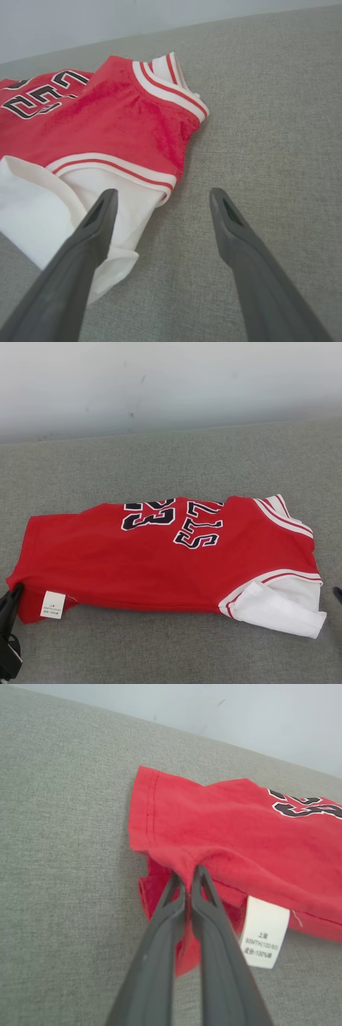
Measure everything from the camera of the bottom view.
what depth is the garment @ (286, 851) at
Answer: approximately 18.0 centimetres
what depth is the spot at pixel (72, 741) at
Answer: approximately 21.0 centimetres
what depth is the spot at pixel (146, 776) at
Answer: approximately 19.5 centimetres
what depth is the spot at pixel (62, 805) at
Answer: approximately 16.6 centimetres
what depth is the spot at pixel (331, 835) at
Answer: approximately 18.9 centimetres
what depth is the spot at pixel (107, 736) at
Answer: approximately 23.4 centimetres
